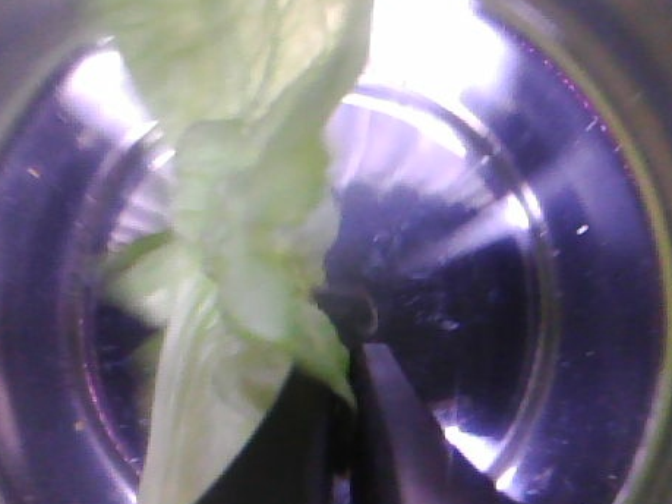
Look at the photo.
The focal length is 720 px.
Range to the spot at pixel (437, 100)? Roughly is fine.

16 centimeters

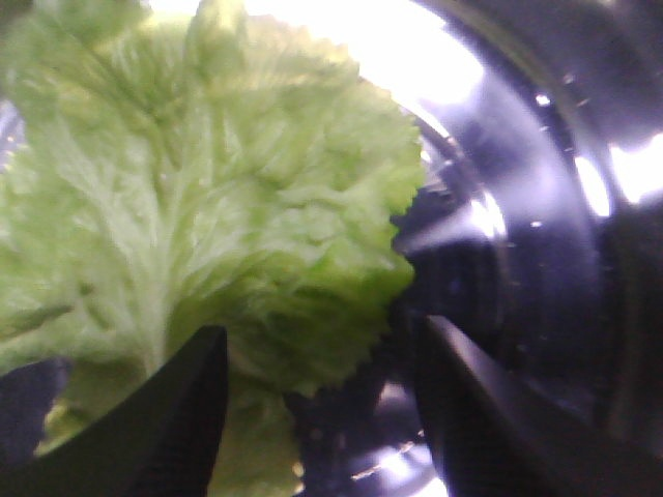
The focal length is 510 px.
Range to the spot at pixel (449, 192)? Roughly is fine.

14 centimeters

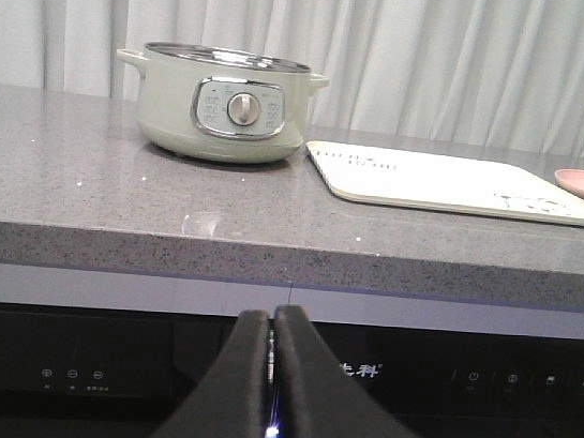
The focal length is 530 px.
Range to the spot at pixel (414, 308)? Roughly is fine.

56 centimeters

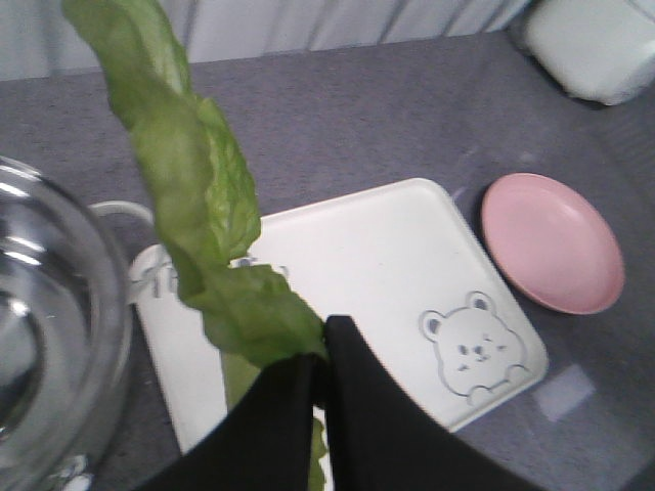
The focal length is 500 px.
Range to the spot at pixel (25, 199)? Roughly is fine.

33 centimeters

